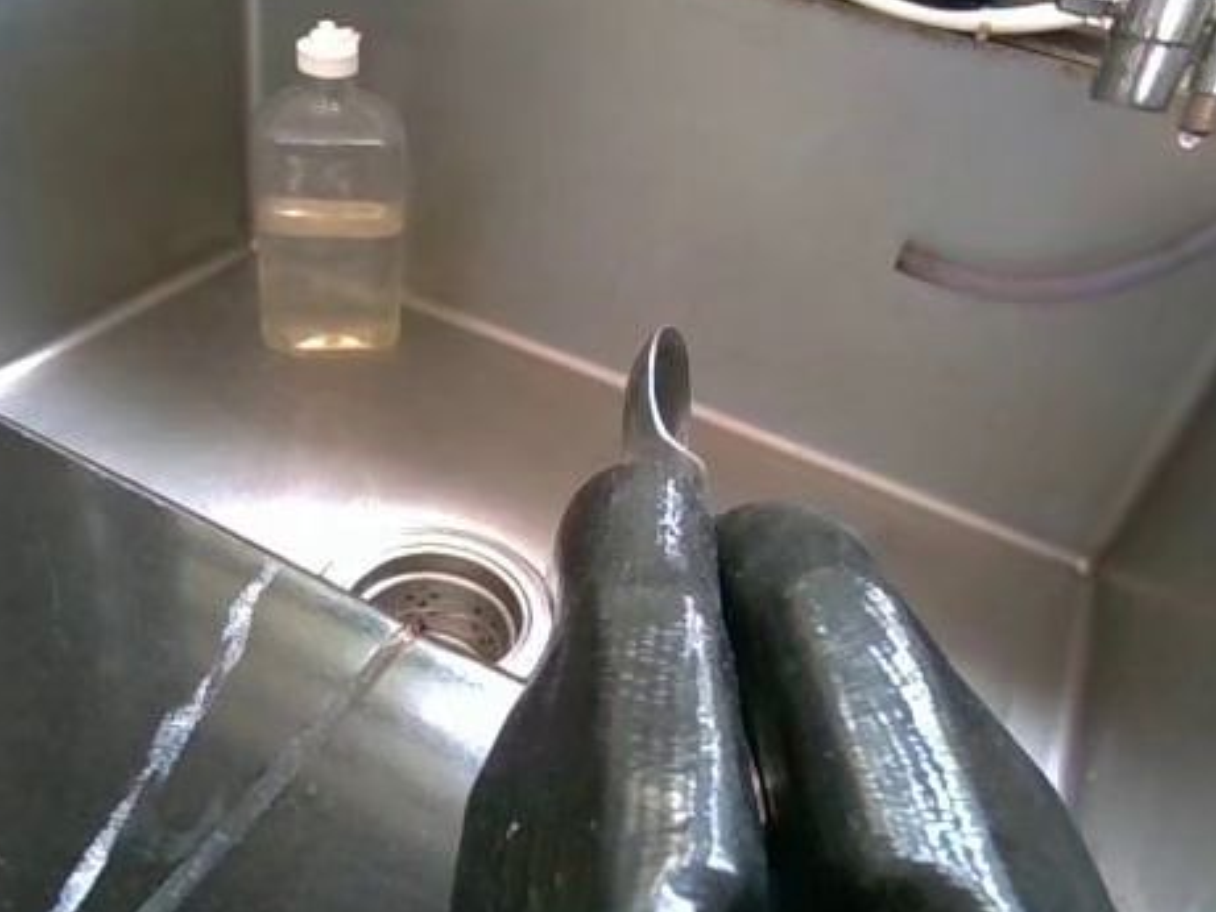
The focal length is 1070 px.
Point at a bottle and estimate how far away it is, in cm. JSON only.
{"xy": [328, 146], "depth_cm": 51.0}
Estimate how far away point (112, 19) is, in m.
0.495
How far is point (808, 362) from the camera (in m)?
0.520
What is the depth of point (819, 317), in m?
0.506
